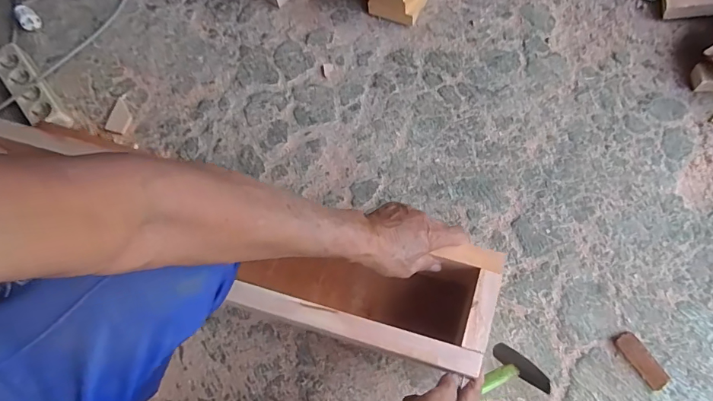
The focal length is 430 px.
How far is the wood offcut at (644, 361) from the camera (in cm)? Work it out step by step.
Endpoints: (617, 333), (664, 387)
Actual size ≈ 10.8 cm
Size in the image = sqrt((664 - 617)^2 + (387 - 333)^2) = 72 px
Distance = focal length * actual size / size in the image = 430 * 10.8 / 72 = 64.5 cm
